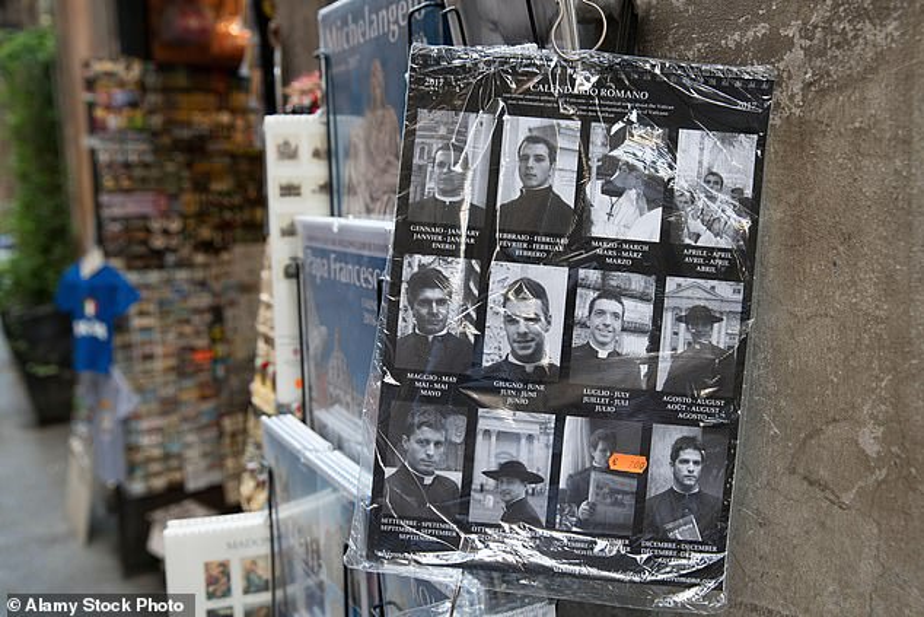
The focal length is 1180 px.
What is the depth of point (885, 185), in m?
1.37
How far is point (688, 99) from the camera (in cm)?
139.0
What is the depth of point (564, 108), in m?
1.39
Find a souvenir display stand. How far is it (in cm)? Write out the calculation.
Pixel: (177, 273)
Edge pixels: (142, 562), (172, 67)
Size in the image = √((172 - 142)² + (562 - 67)²) = 496 px
True size ≈ 174.5 cm
Distance = focal length · true size / size in the image = 1180 · 174.5 / 496 = 415.1 cm
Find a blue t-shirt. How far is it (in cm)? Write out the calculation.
Pixel: (94, 312)
Edge pixels: (92, 371), (99, 269)
Size in the image = √((99 - 92)² + (371 - 269)²) = 102 px
True size ≈ 33.1 cm
Distance = focal length · true size / size in the image = 1180 · 33.1 / 102 = 382.9 cm
